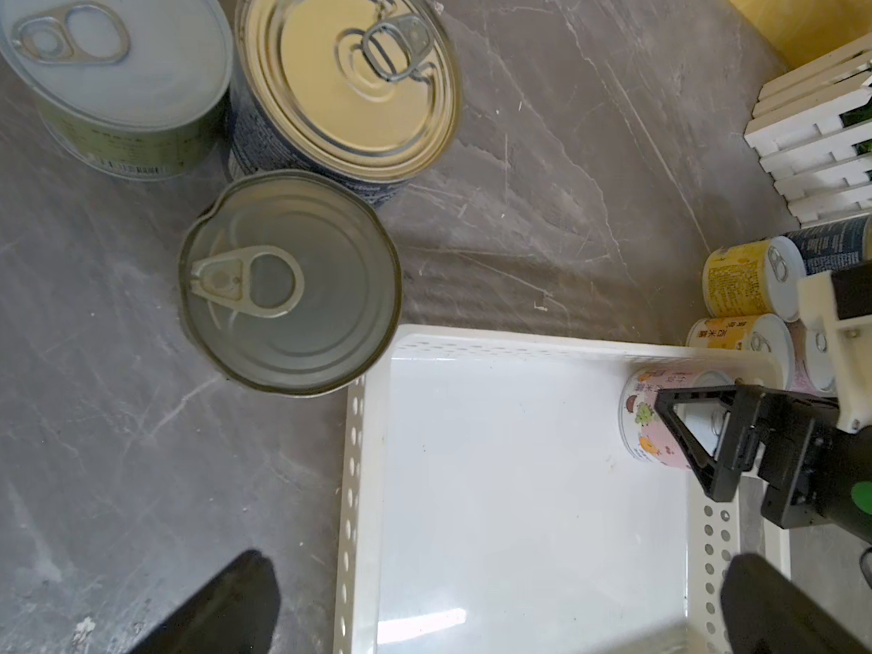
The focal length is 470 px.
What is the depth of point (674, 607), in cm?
41.0
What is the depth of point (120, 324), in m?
0.221
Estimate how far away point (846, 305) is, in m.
0.271
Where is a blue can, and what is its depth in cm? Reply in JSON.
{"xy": [347, 64], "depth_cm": 18.0}
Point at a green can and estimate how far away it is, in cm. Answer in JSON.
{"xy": [105, 41], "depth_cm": 17.7}
